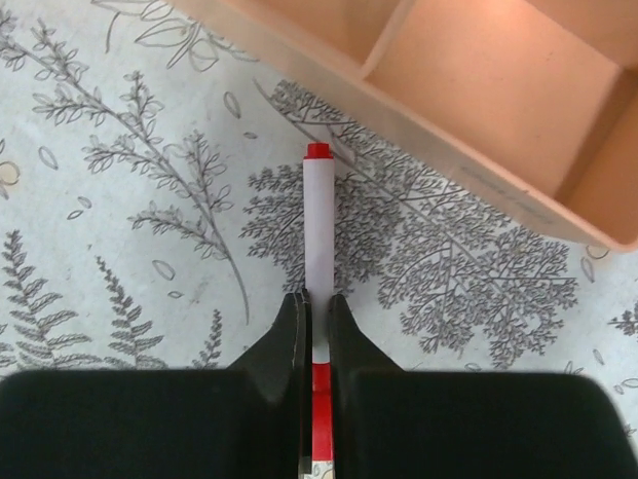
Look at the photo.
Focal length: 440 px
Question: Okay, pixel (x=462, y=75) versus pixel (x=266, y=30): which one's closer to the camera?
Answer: pixel (x=266, y=30)

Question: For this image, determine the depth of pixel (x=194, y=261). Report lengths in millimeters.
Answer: 150 millimetres

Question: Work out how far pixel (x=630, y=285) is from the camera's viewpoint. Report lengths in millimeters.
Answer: 156 millimetres

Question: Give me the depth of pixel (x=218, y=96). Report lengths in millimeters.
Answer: 144 millimetres

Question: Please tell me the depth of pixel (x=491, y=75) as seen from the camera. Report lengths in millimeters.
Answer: 143 millimetres

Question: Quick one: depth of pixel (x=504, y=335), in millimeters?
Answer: 156 millimetres

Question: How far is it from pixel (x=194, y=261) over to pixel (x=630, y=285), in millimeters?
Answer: 155 millimetres

